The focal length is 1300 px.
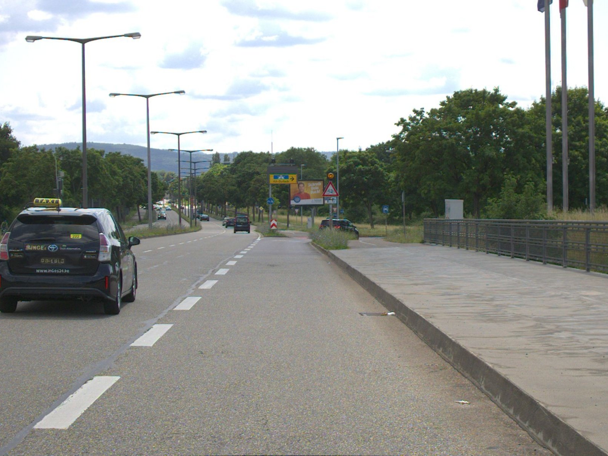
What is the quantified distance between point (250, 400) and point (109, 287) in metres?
7.48

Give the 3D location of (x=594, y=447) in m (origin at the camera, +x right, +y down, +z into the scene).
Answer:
(1.67, 1.25, 7.52)

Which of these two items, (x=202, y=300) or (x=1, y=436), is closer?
(x=1, y=436)

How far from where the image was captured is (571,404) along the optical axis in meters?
8.89

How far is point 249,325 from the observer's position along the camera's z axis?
16.8m

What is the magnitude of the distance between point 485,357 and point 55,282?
7666mm

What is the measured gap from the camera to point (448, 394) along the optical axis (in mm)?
10625

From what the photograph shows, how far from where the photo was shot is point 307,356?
1340 centimetres

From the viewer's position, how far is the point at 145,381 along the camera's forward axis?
11263 mm

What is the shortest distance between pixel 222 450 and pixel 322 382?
3.34 m

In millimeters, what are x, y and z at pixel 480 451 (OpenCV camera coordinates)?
(1105, 1389, 8170)

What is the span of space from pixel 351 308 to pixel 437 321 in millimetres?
4060

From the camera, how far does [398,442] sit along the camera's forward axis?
841 cm

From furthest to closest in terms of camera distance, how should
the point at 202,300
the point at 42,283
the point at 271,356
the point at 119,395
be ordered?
1. the point at 202,300
2. the point at 42,283
3. the point at 271,356
4. the point at 119,395

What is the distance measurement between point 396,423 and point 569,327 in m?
5.52

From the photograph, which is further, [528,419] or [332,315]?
[332,315]

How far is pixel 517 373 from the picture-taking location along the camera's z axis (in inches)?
409

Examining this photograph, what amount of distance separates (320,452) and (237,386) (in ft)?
9.92

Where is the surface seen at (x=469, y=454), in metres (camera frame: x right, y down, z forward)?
(1.03, 1.40, 8.13)

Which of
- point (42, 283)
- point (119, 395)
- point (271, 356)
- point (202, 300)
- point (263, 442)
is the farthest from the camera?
point (202, 300)

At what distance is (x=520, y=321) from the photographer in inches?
589

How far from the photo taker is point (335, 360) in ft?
42.6

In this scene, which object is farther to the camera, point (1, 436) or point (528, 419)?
point (528, 419)
